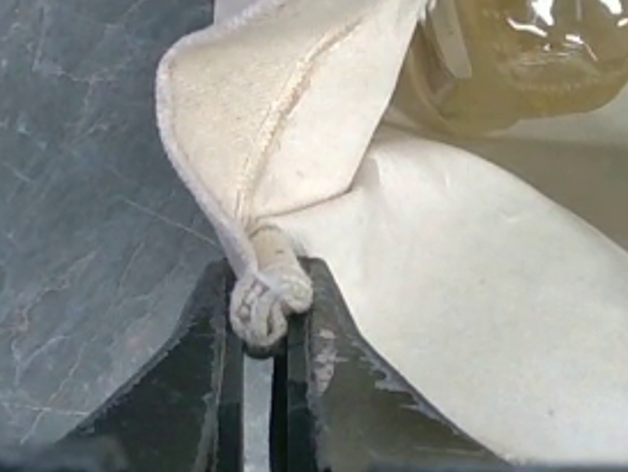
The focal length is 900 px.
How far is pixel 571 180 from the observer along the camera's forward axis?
32.7 cm

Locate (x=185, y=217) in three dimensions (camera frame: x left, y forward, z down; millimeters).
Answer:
(52, 358, -8)

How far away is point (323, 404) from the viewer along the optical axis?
3.43 inches

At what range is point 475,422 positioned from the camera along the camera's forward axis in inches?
6.95

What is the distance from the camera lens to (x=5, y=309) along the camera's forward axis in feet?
1.181

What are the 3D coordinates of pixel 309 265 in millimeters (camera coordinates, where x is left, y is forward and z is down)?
(1, 136, 4)

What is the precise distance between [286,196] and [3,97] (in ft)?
0.817

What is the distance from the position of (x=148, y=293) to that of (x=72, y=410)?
0.056m

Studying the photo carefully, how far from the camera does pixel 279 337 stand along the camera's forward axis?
10.8 centimetres

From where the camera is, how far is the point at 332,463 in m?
0.071

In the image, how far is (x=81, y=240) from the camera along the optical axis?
35.8 cm

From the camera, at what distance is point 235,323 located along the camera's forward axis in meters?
0.111

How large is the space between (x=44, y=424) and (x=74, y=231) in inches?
3.09

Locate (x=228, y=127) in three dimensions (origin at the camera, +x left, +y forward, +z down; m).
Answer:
(0.012, 0.125, -0.015)

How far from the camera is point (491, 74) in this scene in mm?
213

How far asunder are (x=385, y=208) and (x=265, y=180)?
47 mm

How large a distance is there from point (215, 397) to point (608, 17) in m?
0.145
